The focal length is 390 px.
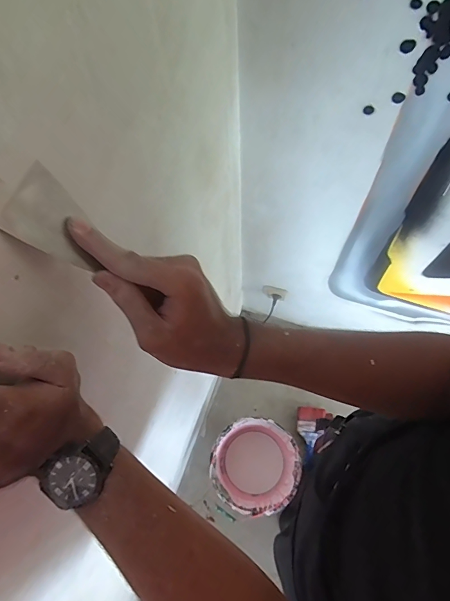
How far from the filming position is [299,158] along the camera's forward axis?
0.712 m

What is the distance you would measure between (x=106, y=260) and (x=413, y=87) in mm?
488

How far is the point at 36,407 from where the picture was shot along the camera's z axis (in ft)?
0.840

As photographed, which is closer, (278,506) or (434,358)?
(434,358)

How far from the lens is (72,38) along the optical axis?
23.8 centimetres

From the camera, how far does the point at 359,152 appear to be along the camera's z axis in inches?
25.65

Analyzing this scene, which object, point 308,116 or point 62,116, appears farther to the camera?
point 308,116

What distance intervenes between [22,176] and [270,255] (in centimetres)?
91.4

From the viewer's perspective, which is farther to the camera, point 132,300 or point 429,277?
point 429,277

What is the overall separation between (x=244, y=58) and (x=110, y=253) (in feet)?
1.401

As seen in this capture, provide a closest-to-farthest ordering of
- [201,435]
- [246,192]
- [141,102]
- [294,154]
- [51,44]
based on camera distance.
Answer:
[51,44], [141,102], [294,154], [246,192], [201,435]

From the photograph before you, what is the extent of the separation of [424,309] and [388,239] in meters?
0.376

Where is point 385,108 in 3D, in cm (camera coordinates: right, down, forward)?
(23.0, -27.5, 55.9)

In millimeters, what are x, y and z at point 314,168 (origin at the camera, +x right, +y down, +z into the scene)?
(165, -244, 724)

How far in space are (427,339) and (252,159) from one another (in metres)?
0.503

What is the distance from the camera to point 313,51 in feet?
1.702

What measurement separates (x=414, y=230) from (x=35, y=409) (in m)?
0.780

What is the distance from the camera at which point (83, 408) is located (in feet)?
1.036

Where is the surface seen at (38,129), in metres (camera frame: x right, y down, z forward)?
(-0.111, -0.102, 0.232)

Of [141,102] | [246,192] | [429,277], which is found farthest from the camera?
[429,277]

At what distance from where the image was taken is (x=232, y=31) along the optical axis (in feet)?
1.671

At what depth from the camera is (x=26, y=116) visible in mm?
221

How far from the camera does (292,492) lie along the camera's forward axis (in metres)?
1.185
